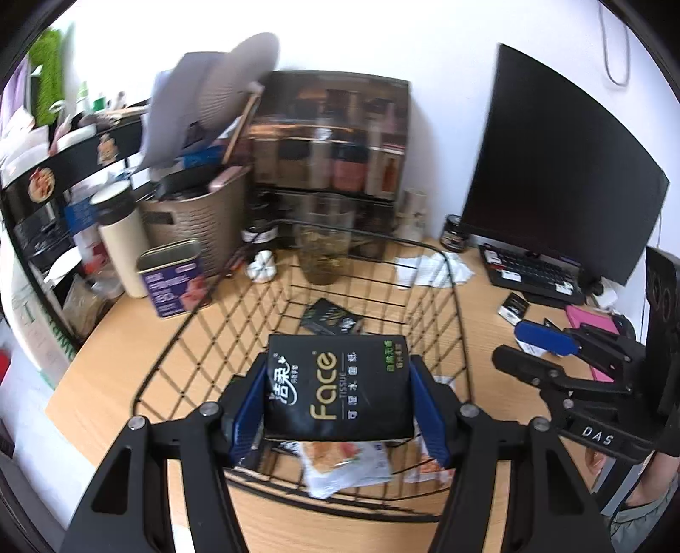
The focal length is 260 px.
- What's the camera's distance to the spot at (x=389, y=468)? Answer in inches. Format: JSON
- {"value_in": 7.4}
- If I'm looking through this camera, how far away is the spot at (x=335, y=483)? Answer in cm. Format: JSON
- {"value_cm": 13.9}
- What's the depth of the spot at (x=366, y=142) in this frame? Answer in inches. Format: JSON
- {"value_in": 13.2}
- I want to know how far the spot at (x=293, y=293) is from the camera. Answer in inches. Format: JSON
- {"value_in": 15.1}
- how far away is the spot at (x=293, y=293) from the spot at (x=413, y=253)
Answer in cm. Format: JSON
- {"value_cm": 25.8}
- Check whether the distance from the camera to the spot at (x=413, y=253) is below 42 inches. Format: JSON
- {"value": true}
